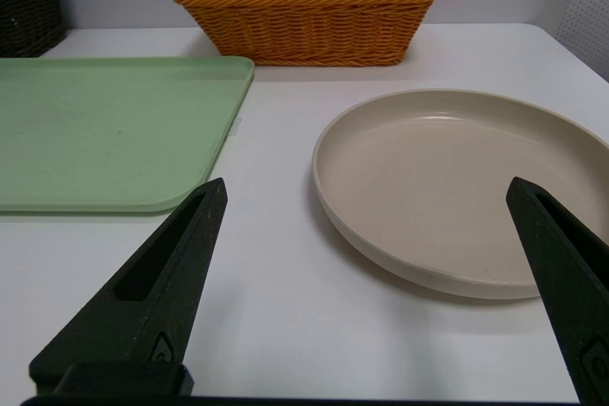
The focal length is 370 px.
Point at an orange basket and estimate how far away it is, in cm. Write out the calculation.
Position in the image: (309, 32)
Edges: (205, 33), (414, 33)
Size in pixels = 414 - 205 = 209 px
Real size: about 24.0 cm
Depth = focal length * real size / size in pixels = 370 * 24.0 / 209 = 42.5 cm
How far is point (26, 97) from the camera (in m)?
0.399
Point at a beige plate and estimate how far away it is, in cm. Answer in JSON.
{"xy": [422, 154], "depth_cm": 29.6}
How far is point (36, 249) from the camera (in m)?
0.236
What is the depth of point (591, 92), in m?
0.391
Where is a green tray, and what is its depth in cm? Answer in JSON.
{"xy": [98, 131], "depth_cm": 34.5}
